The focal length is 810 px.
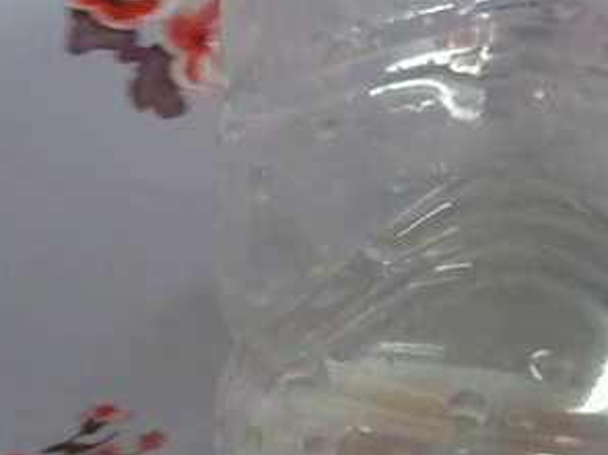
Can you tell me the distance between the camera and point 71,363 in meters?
0.538

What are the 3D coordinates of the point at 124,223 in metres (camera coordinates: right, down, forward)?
(-0.100, -0.002, 0.486)

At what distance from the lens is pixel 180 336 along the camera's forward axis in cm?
54.6

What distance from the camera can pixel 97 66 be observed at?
427mm

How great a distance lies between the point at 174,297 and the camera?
0.526m

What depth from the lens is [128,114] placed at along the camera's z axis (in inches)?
17.56

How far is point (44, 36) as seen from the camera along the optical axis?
41.2cm

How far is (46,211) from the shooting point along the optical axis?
0.469m

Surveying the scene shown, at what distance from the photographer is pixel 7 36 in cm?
40.8

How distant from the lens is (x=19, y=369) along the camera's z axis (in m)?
0.532
